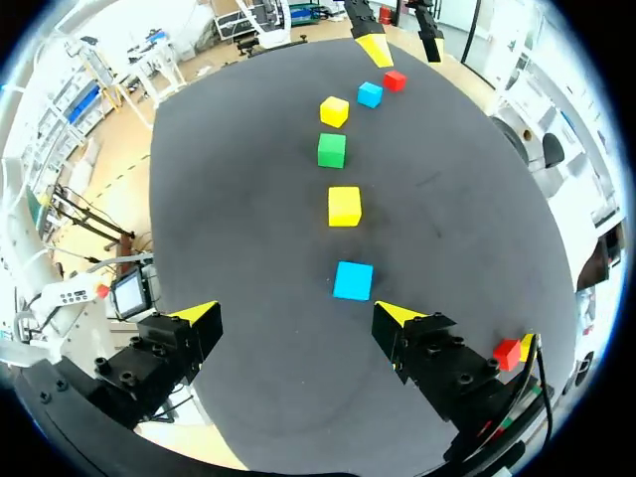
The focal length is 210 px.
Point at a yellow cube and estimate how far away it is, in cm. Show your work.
Position in the image: (345, 206)
Opposite edges: (328, 206), (361, 206)
Span in the image = 361 - 328 = 33 px
Real span ~ 3.1 cm
Distance = focal length * real span / span in the image = 210 * 3.1 / 33 = 19.7 cm
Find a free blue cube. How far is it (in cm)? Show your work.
Position in the image: (352, 285)
Opposite edges: (334, 279), (371, 283)
Span in the image = sqrt((371 - 334)**2 + (283 - 279)**2) = 37 px
Real span ~ 3.2 cm
Distance = focal length * real span / span in the image = 210 * 3.2 / 37 = 18.2 cm
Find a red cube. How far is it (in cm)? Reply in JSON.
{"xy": [394, 81], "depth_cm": 28.2}
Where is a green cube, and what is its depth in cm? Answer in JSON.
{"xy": [332, 143], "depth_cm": 22.4}
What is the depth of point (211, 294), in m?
0.207
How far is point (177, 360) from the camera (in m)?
0.053
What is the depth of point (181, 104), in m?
0.346
